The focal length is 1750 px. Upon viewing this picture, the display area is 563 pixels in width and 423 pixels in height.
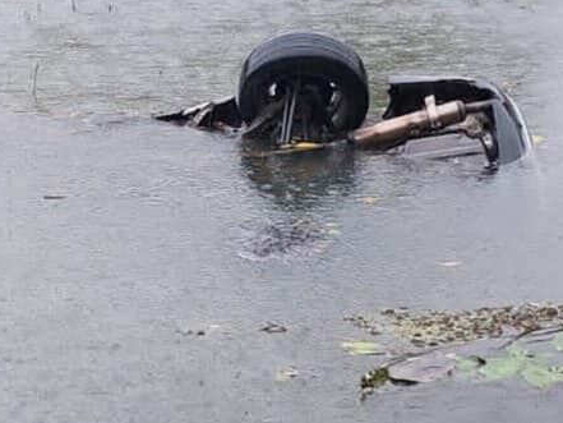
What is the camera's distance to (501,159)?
33.5 ft

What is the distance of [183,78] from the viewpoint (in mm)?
12560

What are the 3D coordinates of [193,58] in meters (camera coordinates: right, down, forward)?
(-0.66, -1.16, 13.32)

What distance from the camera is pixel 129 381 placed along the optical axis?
6.79 metres

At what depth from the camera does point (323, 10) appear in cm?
1529

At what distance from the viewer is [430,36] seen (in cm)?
1402

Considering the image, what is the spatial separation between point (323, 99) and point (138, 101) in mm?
1722

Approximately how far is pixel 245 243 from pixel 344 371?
1916mm

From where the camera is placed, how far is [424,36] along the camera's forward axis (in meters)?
14.0

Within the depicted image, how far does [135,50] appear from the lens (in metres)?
13.7

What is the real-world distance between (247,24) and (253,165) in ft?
15.4

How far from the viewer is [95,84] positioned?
12.5 m

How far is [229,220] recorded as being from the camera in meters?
9.07

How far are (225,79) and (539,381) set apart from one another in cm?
622

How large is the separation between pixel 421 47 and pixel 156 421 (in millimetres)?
7541

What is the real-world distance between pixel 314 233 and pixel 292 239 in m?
0.16

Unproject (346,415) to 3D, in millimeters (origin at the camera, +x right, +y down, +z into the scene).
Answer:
(239, 750, 6400)

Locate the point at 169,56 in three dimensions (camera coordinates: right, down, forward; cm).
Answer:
(-85, -117, 1340)
